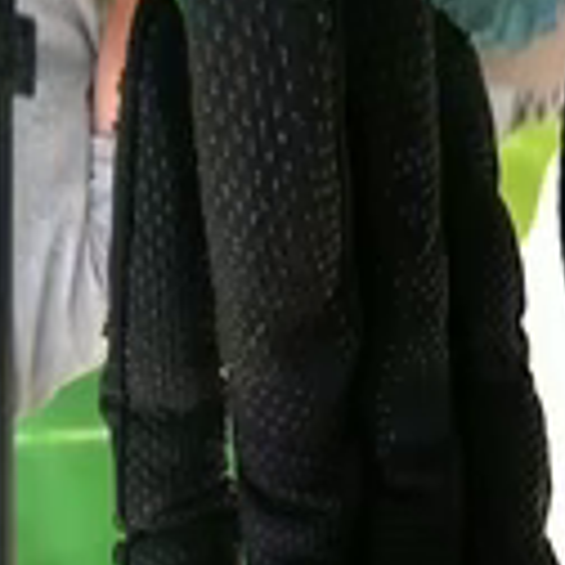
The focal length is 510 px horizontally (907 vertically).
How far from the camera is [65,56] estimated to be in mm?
664

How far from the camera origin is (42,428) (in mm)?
1209

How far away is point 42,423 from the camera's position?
1206mm

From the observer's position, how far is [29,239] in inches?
25.58

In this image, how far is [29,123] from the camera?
0.644 meters

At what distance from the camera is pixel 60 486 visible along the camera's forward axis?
4.077ft

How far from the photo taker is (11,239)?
391 mm
